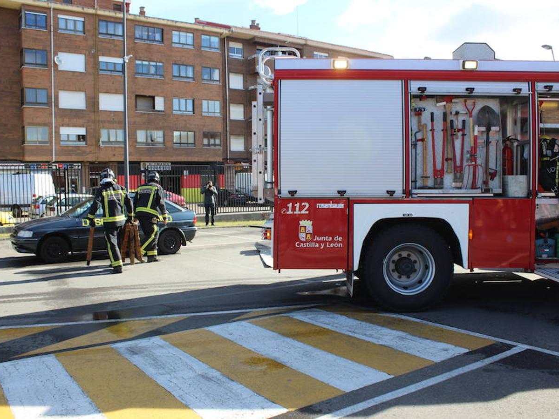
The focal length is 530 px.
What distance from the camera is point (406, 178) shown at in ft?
21.0

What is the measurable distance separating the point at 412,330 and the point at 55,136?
39.8 meters

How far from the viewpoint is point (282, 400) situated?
3.97 meters

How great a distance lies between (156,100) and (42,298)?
3909cm

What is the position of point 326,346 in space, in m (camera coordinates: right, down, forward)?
(0.47, 1.37, 5.29)

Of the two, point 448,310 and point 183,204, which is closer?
point 448,310

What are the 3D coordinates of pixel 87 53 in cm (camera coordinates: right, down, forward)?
(-1509, -1231, 4133)

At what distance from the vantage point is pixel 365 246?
6554 millimetres

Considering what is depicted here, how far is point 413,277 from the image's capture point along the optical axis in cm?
657

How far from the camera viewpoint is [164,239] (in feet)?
40.6

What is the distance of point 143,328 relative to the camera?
602cm

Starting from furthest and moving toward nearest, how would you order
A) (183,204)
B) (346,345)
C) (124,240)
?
(183,204), (124,240), (346,345)

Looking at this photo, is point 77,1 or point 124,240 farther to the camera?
point 77,1

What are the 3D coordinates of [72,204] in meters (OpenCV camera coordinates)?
(-7.59, -0.20, 19.23)

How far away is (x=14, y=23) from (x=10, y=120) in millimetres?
7577

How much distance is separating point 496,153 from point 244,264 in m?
5.74

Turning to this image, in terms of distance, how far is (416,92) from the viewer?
21.2 ft

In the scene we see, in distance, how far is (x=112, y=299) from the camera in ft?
24.9

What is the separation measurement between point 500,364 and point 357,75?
3.56 meters

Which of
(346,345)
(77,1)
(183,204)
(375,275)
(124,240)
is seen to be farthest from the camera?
(77,1)

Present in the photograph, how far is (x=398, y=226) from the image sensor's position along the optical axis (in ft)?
21.1

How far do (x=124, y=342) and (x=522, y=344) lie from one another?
159 inches

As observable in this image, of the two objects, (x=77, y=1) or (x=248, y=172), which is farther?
(x=77, y=1)
